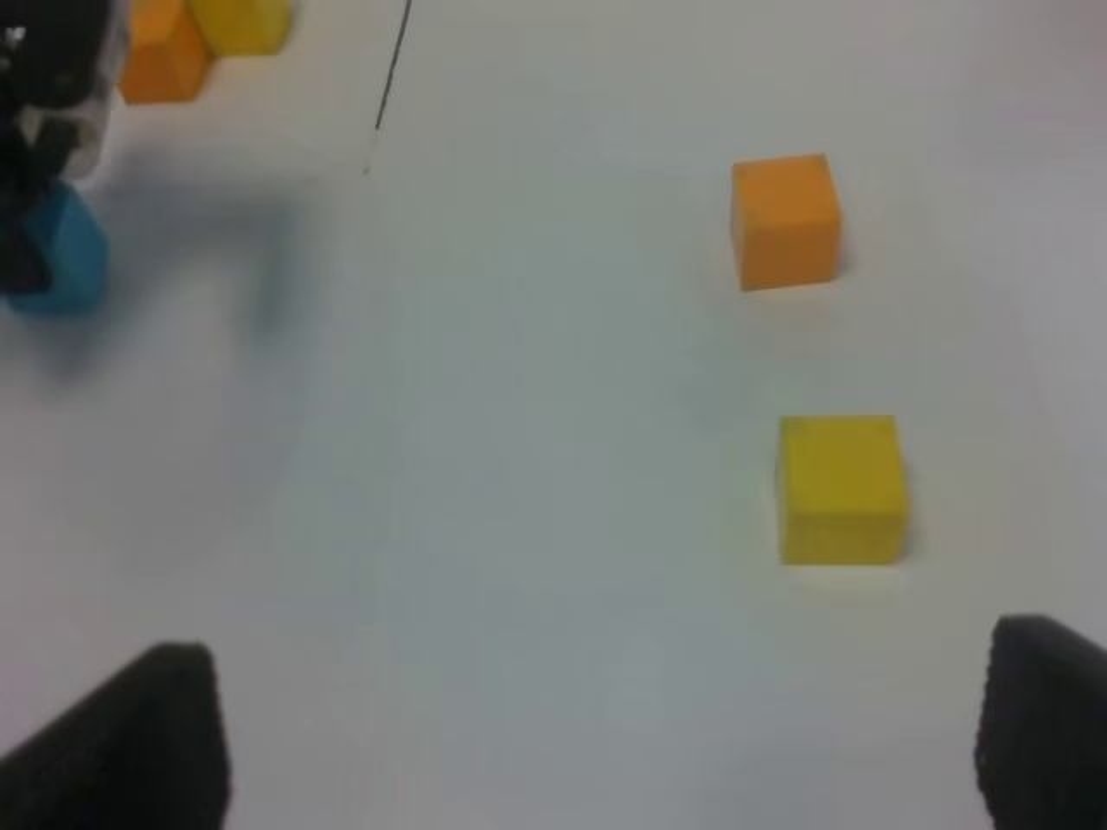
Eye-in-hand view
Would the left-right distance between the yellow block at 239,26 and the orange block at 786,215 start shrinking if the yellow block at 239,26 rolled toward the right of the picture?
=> Yes
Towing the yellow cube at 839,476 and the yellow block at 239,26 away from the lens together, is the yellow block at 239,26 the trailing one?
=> No
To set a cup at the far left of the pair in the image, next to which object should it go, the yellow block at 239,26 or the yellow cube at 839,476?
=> The yellow block
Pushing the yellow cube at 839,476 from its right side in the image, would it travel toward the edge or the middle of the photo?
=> The middle
